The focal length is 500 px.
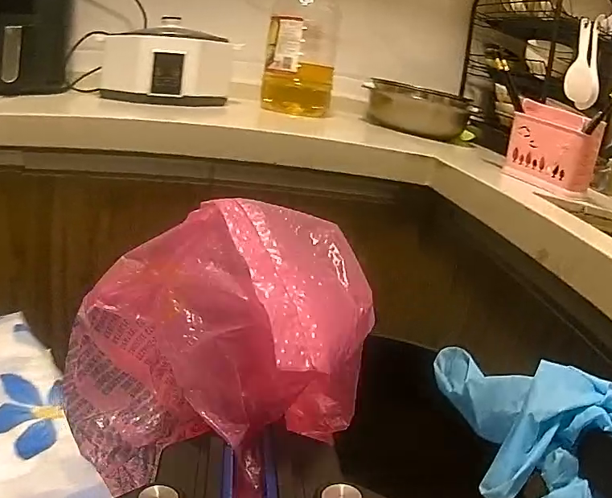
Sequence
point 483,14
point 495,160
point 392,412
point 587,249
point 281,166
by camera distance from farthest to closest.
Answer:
point 483,14
point 495,160
point 281,166
point 587,249
point 392,412

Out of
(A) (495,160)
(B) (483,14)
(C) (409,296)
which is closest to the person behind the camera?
(C) (409,296)

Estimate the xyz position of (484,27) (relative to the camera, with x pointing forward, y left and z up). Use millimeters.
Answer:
(1240, -514, 622)

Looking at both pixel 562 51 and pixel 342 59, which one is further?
pixel 342 59

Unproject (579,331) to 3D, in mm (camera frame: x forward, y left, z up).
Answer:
(462, -291, -81)

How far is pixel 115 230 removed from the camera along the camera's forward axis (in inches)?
28.62

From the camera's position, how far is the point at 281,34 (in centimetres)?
98.9

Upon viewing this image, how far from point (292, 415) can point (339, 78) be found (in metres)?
1.27

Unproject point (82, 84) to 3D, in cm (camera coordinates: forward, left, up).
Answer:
(104.8, 51.8, 40.1)

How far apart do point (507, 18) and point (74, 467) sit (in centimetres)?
131.2

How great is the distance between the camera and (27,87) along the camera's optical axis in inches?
33.83

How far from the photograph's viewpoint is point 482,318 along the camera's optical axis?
0.65 metres

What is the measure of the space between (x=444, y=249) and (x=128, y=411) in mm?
705

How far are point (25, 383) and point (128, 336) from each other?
322 mm

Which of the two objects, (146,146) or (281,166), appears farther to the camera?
(281,166)

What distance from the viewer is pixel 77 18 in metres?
1.05

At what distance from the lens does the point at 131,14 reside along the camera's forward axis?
42.40 inches

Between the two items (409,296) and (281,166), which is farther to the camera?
(409,296)

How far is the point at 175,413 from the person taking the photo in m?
0.11

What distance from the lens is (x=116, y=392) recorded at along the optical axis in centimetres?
11.5

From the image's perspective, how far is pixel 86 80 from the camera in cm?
105.3

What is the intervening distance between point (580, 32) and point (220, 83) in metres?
0.77

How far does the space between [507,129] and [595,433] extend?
116.4 centimetres
